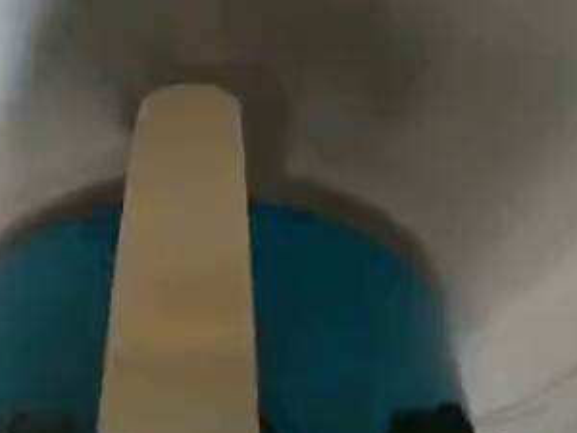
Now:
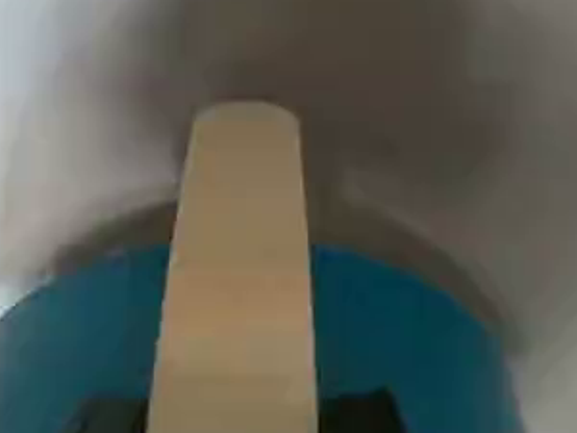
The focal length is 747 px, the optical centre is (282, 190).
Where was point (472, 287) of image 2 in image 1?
[442, 65]
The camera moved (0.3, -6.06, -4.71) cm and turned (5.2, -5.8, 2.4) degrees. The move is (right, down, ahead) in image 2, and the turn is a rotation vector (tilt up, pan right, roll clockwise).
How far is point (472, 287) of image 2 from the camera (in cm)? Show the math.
Same point in image 1: (442, 65)
Lens distortion: small
Without the rotation = (442, 65) rotated by (-5.2, 5.8, -2.4) degrees = (517, 123)
Shift in y = 123 - 287 = -164 px
Pixels from centre = 123 - 190 = -67 px
Depth = (focal length * move down - pixels from centre * move ahead) / shift = (747 * (-6.06) - (-67) * (-4.71)) / (-164) = (-4526.82 - 315.57) / (-164) = -4842.39 / (-164) = 29.5 cm
